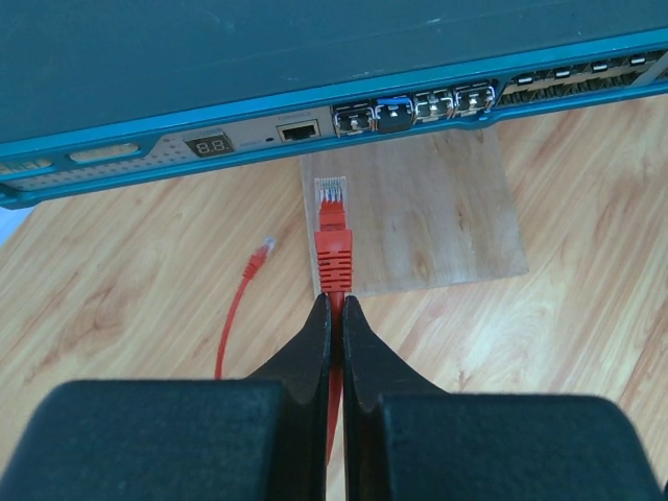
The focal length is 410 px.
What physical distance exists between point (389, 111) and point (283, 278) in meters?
0.311

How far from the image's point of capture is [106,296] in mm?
438

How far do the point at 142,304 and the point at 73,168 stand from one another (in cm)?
31.3

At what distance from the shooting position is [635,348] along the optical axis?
407 mm

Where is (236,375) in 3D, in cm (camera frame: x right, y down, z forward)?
(-10.7, 12.4, 41.5)

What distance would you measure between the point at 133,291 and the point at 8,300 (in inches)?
5.48

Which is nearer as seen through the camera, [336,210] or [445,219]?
[336,210]

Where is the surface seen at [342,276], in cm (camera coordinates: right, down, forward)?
(0.1, 0.8, 13.9)

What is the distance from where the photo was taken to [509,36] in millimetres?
137

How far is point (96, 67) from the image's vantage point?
0.469ft

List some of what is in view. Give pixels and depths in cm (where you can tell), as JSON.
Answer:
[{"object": "blue-grey box", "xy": [313, 52], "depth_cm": 14.0}, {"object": "thin red cable", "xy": [229, 319]}, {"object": "square port", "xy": [300, 130], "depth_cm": 16.2}]

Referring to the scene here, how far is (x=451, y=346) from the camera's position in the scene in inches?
16.28

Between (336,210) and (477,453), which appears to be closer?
(477,453)

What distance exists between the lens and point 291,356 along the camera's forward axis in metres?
0.092

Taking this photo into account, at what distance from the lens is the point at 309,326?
115 mm

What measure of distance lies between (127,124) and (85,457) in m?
0.135

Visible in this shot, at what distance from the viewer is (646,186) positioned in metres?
0.445

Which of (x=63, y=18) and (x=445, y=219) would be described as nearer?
(x=63, y=18)
